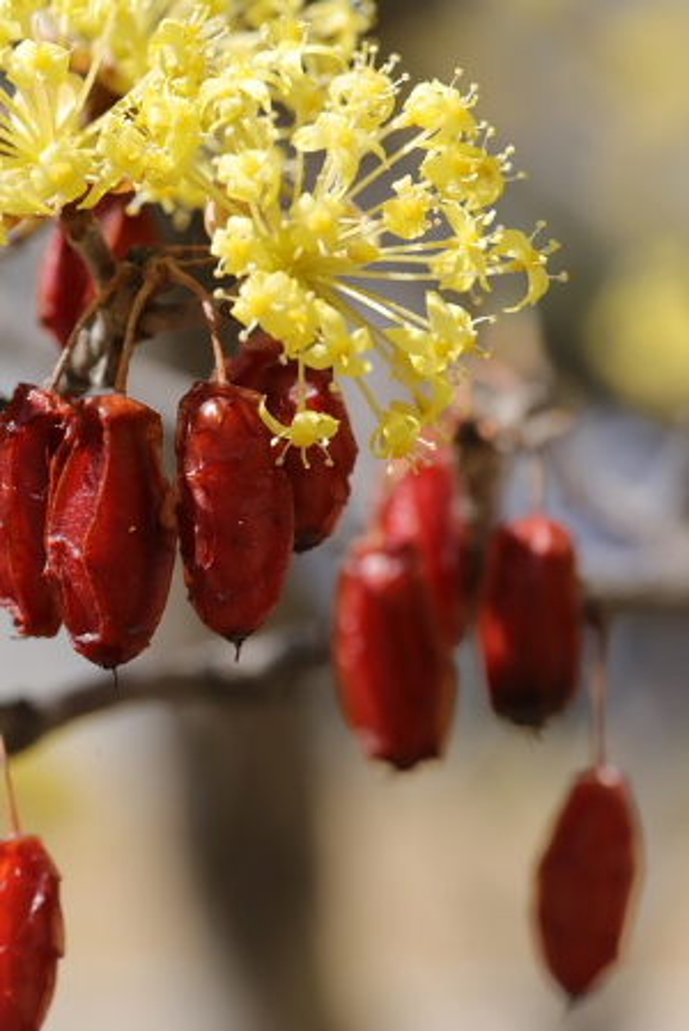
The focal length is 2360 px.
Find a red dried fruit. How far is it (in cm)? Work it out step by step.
Pixel: (111, 529)
Edges: (111, 396), (111, 667)
Size in the image = 667 - 396 = 271 px
Actual size: about 1.4 cm
Distance = focal length * actual size / size in the image = 2360 * 1.4 / 271 = 12.2 cm
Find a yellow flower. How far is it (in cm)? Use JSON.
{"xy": [524, 262], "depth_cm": 13.0}
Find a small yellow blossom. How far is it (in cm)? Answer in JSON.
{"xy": [437, 338], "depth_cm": 12.5}
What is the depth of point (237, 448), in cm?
12.3
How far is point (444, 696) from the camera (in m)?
0.182
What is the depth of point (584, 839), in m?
0.182
